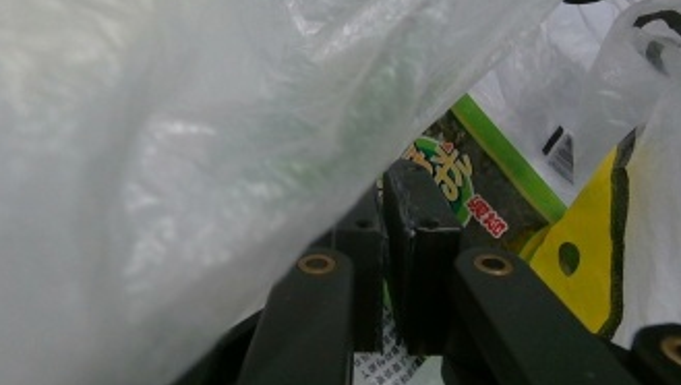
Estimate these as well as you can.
Input: Does the camera see point (506, 102) at a greater distance than point (116, 280)?
Output: Yes.
Input: What is the depth value of point (195, 152)?
Output: 4.8 inches.
Input: Say the depth of point (377, 139).
Output: 4.7 inches.
Input: Tell me how far it is between point (160, 145) and point (195, 152).
Output: 0.4 inches.
Input: Need the farther of point (522, 216) and point (390, 228) from the camera.
Output: Point (522, 216).
Input: How far away does point (160, 145) sit from the point where this was shot?
Output: 4.7 inches.
